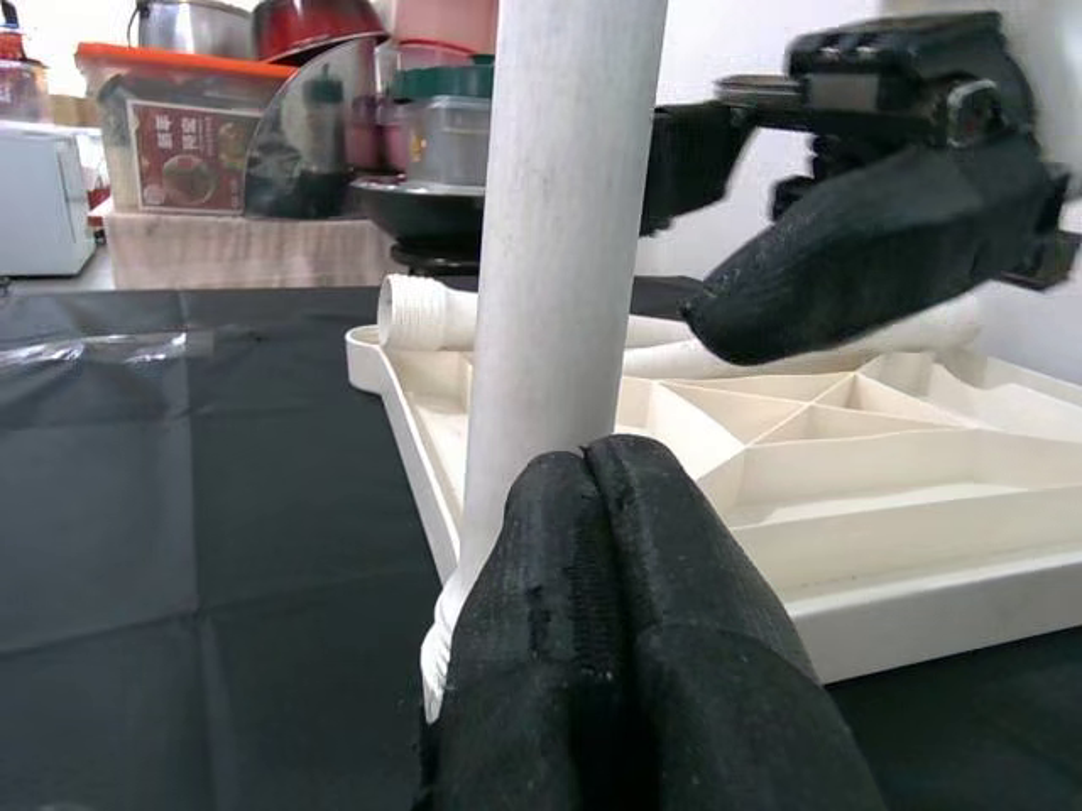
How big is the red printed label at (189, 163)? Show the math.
True span ≈ 16.2 cm
Endpoints: (186, 210), (194, 106)
Span in pixels = √((194 − 186)² + (210 − 106)²) = 104 px
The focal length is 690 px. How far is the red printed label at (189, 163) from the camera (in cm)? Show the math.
Distance from the camera = focal length × true span / span in pixels = 690 × 16.2 / 104 = 107.5 cm
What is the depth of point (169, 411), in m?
0.411
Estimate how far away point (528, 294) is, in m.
0.115
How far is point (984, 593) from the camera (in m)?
0.250
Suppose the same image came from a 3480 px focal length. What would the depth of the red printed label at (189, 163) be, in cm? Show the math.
Distance from the camera = focal length × true span / span in pixels = 3480 × 16.2 / 104 = 542.1 cm
